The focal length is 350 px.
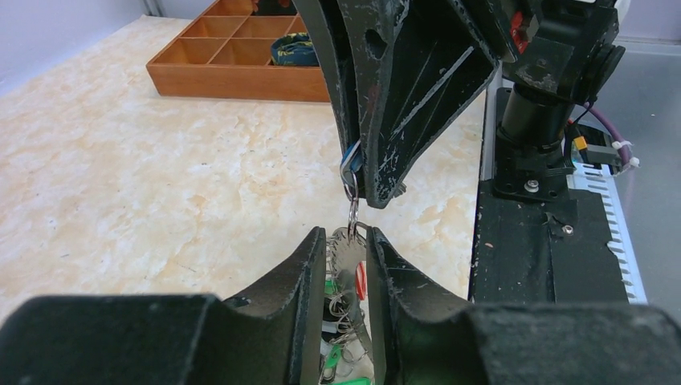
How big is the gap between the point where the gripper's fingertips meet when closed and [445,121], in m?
0.066

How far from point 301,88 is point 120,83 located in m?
0.307

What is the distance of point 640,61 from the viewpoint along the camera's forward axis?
0.510 m

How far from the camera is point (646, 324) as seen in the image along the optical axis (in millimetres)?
32

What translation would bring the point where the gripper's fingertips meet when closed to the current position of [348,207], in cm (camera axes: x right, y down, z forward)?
(0.2, -0.5, 20.0)

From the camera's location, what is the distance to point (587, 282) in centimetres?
27.5

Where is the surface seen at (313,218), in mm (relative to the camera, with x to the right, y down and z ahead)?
(-32, 26, 342)

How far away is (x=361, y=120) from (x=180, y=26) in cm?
71.6

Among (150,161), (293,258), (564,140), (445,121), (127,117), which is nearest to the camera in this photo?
(293,258)

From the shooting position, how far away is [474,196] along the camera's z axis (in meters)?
0.352

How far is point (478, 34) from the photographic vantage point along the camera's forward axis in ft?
0.401

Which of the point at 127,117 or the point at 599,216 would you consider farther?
the point at 127,117

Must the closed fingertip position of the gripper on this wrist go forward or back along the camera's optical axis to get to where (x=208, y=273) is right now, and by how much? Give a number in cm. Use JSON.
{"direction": "forward", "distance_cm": 15.5}

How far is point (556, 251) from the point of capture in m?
0.298

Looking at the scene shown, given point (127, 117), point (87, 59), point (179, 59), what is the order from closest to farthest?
point (127, 117), point (179, 59), point (87, 59)

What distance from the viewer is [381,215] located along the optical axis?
0.341 meters

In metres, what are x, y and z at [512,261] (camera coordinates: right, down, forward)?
(0.144, 0.060, 0.297)

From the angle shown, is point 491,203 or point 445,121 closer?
point 445,121

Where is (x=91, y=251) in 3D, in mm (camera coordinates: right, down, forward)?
(-242, 56, 326)

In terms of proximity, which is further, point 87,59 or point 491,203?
point 87,59

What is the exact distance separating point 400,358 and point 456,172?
1.092ft

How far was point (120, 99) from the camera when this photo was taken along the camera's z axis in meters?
0.508

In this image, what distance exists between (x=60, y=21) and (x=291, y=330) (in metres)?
0.804

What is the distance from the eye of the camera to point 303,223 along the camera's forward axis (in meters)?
0.338

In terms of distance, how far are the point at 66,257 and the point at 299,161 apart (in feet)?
0.799

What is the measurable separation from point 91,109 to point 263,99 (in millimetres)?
250

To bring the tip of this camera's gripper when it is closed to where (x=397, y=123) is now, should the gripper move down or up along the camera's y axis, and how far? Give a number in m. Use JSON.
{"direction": "up", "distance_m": 0.047}
